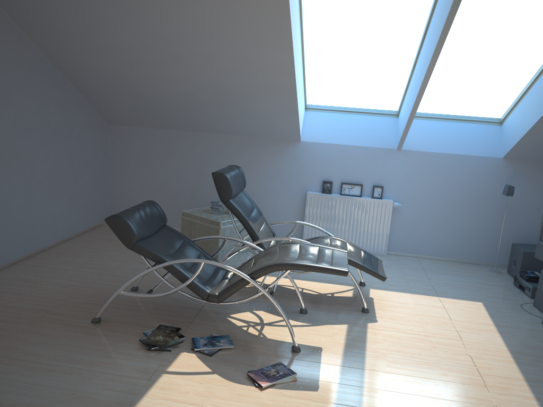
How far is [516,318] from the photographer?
478 centimetres

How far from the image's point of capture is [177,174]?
23.0ft

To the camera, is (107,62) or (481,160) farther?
(481,160)

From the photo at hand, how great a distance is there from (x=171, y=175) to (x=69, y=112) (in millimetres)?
1662

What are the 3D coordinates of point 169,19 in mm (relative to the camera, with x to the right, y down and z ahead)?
(-970, -1746, 4469)

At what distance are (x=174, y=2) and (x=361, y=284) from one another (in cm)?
351

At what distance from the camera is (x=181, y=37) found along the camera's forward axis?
471 cm

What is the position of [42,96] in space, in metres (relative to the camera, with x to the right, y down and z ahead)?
(-2.64, -1.24, 5.43)

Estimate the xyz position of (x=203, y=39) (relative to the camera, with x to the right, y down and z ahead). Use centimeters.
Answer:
(-68, -164, 469)

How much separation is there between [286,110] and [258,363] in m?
3.31

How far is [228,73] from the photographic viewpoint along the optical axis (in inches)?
206

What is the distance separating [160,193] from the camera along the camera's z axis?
7.10 m

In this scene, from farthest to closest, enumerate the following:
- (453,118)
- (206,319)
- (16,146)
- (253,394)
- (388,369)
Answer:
(453,118)
(16,146)
(206,319)
(388,369)
(253,394)

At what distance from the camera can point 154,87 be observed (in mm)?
5747

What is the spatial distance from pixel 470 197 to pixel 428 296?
193 centimetres

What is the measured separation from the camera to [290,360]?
3639 mm

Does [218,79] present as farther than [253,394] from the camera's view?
Yes

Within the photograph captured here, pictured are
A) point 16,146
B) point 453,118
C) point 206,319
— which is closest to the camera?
point 206,319

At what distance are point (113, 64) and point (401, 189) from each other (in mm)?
4062

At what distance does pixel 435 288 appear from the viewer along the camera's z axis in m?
5.50

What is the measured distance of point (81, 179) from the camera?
6.45 m

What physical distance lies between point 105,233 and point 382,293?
12.9 feet

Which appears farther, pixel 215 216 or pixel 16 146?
pixel 215 216
